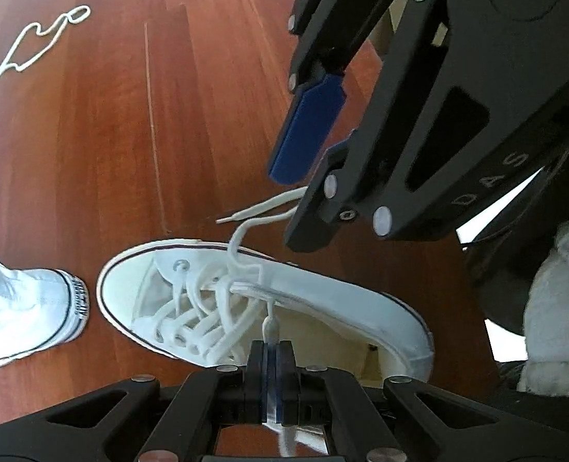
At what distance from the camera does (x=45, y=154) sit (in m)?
0.399

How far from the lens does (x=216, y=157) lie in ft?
1.096

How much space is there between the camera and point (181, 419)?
0.073m

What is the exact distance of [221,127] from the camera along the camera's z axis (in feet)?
1.122

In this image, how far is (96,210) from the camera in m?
0.353

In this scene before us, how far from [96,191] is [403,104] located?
0.351 metres

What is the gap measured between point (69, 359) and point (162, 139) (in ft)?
0.761

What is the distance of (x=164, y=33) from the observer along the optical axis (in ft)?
1.321

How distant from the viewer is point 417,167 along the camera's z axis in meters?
0.080

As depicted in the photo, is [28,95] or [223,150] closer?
[223,150]

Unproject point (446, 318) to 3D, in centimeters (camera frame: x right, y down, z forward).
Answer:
(11.7, 6.2, 25.6)

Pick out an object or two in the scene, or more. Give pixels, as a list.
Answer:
- white high-top sneaker [316, 298]

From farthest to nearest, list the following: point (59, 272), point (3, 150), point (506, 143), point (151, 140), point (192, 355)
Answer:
point (3, 150) > point (151, 140) > point (59, 272) > point (192, 355) > point (506, 143)

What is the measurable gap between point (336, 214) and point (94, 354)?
293 millimetres

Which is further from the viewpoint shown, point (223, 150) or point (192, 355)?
point (223, 150)

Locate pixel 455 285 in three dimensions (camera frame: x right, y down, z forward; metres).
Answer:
(0.125, 0.038, 0.261)

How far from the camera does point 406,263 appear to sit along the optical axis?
274mm

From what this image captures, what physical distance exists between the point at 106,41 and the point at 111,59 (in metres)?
0.046
